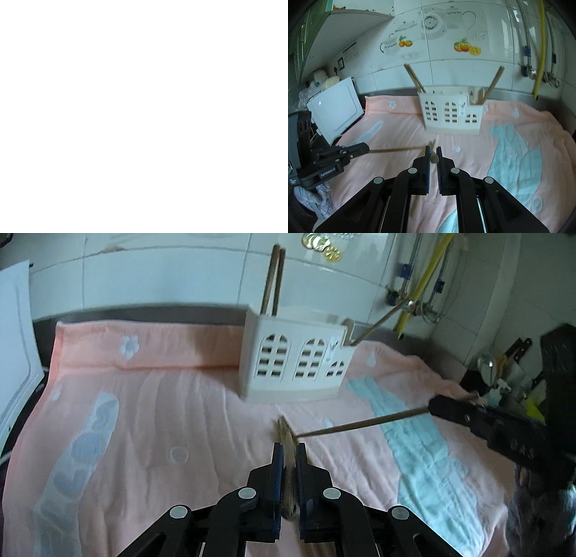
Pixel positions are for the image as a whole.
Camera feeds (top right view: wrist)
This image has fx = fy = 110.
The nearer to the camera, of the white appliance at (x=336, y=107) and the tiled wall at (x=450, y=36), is the tiled wall.
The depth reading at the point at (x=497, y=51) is 28.7 centimeters.
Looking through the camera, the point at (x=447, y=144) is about 32.7 centimeters away.
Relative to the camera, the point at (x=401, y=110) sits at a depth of 51.2 centimeters.
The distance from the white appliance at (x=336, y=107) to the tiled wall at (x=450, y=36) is 60.1 centimeters.
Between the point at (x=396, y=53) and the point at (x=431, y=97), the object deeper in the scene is the point at (x=396, y=53).
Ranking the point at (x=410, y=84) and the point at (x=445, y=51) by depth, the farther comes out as the point at (x=410, y=84).
